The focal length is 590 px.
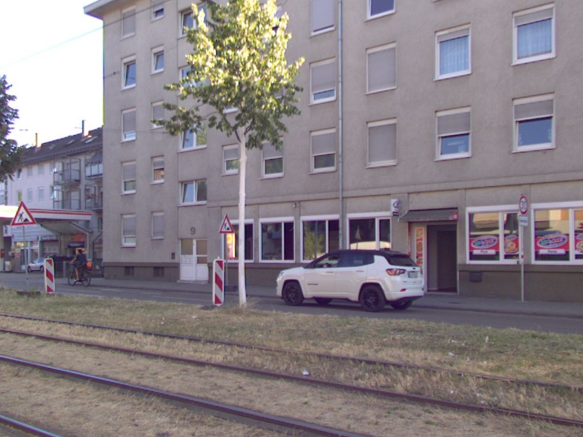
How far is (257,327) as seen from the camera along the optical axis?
10841 mm

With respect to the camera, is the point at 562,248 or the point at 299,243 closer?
the point at 562,248

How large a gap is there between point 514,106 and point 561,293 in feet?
19.2

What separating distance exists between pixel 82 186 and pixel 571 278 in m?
49.2

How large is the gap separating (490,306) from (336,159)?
826 centimetres

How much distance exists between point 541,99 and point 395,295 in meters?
8.48

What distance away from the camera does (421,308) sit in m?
16.4

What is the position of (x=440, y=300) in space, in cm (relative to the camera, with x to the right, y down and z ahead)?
(374, 204, 1553)

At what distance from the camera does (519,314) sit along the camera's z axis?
16362 mm

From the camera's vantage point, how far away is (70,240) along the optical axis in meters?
58.9

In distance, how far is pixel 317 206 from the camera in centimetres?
2381

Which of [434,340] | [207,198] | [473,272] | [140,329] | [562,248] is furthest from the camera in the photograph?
[207,198]

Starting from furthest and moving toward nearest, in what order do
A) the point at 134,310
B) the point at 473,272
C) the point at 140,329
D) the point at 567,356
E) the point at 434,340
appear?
the point at 473,272 → the point at 134,310 → the point at 140,329 → the point at 434,340 → the point at 567,356

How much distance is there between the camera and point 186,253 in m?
28.8

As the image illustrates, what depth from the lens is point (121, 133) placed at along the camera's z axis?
101 ft

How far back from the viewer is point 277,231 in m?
29.9

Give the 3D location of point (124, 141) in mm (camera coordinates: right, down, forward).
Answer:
(-8820, -3972, 30828)

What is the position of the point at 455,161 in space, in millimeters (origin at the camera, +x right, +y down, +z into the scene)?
(5447, -1867, 20738)

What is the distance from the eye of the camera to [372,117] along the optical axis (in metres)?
22.6

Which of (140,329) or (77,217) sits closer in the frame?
(140,329)

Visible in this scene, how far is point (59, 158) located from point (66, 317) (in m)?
50.9

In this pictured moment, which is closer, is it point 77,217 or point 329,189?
point 329,189

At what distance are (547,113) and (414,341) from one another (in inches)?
503
